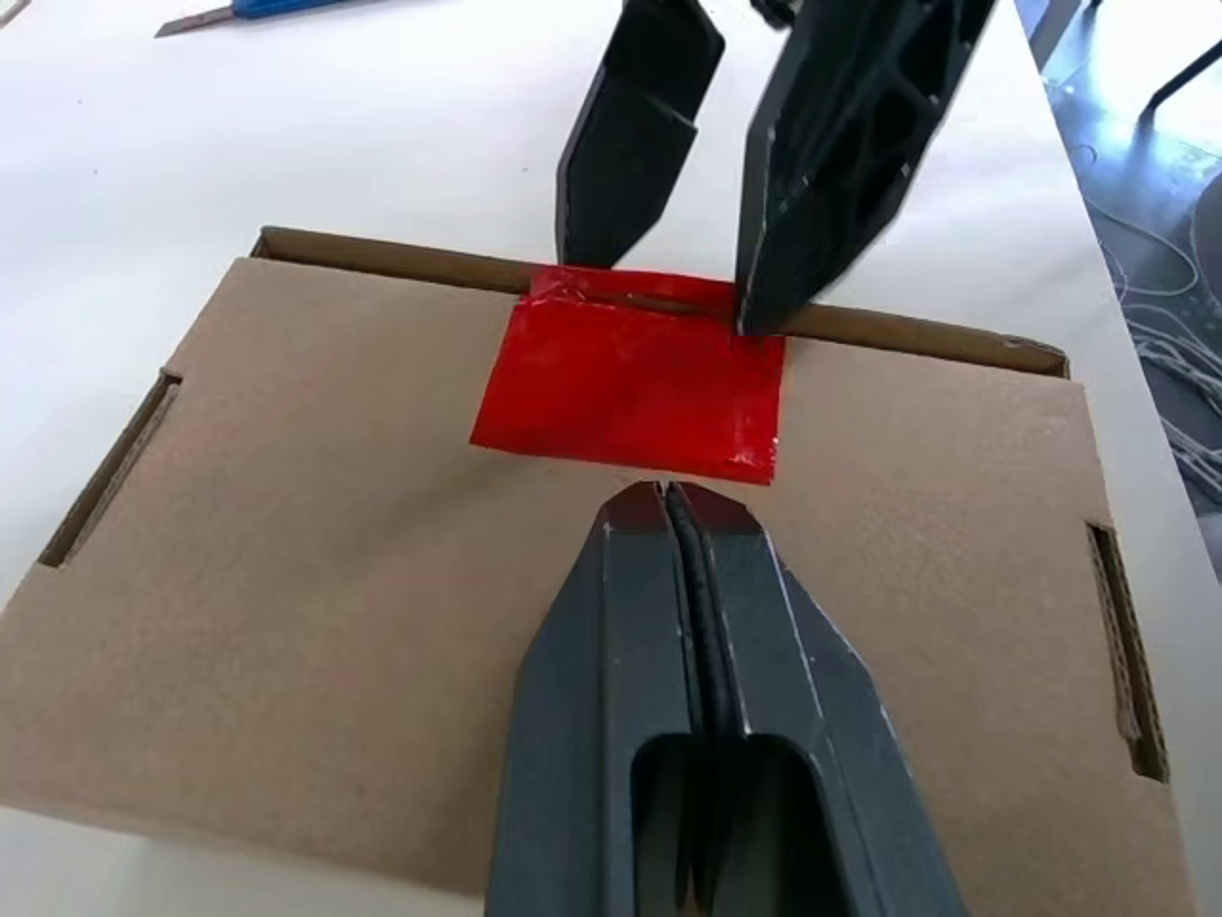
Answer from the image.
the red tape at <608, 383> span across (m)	0.05
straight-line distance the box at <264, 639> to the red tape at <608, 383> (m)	0.06
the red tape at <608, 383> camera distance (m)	0.12
